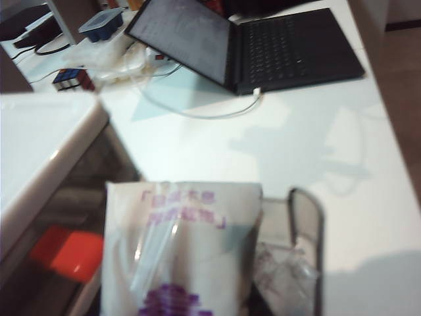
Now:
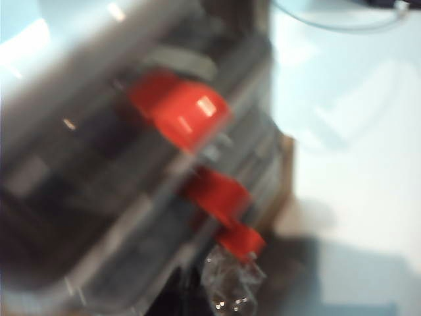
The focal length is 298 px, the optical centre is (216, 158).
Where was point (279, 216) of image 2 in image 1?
hidden
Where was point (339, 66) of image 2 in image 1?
[223, 147]
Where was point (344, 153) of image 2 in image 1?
hidden
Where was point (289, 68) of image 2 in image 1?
[184, 157]
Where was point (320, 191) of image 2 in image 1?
hidden
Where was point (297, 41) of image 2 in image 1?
[186, 133]
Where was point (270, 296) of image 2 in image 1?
out of view
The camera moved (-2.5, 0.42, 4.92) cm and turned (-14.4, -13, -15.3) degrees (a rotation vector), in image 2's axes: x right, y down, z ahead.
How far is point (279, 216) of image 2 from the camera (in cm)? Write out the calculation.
Same point in image 1: hidden, so can't triangulate
Estimated depth ≈ 28.7 cm
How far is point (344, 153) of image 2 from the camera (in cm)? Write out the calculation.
Same point in image 1: hidden, so can't triangulate
Estimated depth ≈ 31.3 cm
